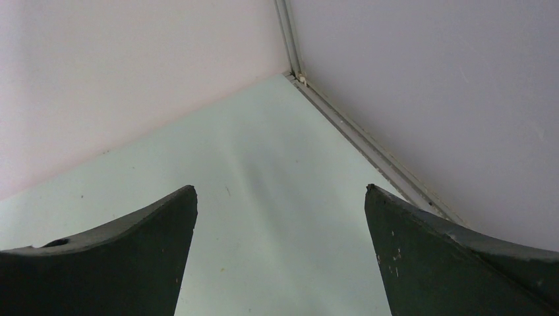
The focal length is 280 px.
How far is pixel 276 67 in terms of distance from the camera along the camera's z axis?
777 millimetres

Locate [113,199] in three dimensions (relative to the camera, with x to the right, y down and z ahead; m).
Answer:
(-0.346, 0.084, 0.580)

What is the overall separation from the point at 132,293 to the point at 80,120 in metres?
0.72

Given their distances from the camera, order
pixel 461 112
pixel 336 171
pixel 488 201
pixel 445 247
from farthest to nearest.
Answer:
1. pixel 336 171
2. pixel 488 201
3. pixel 461 112
4. pixel 445 247

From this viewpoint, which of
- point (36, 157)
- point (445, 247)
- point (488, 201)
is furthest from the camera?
point (36, 157)

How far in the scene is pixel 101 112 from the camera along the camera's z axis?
26.16 inches

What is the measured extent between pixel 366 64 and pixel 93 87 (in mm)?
582

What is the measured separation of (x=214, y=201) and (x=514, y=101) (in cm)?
44.4

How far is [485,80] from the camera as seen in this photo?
0.29m

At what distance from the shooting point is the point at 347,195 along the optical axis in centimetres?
45.6

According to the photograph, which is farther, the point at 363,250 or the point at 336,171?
the point at 336,171

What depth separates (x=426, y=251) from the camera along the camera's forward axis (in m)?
0.09

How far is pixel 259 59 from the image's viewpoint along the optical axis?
74.5cm

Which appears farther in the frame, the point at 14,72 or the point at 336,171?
the point at 14,72

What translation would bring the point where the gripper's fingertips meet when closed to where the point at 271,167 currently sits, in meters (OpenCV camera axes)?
(-0.019, -0.001, 0.386)

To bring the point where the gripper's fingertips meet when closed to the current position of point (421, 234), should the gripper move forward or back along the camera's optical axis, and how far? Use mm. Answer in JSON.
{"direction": "back", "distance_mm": 60}

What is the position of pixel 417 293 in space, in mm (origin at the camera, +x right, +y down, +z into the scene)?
(45, 44, 92)

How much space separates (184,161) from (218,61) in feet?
0.89

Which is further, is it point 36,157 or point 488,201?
point 36,157

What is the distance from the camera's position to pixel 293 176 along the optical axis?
50.9 centimetres

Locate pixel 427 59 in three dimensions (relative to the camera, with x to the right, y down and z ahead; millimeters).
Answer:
(182, -125, 351)

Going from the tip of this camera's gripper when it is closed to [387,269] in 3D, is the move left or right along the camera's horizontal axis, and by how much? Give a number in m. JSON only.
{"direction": "right", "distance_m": 0.045}

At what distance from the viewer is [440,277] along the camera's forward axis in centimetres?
7.9

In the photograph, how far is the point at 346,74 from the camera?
56.0cm

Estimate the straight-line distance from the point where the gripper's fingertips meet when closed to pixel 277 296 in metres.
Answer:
0.28

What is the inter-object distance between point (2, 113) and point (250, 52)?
550 mm

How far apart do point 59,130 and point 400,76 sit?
0.73 metres
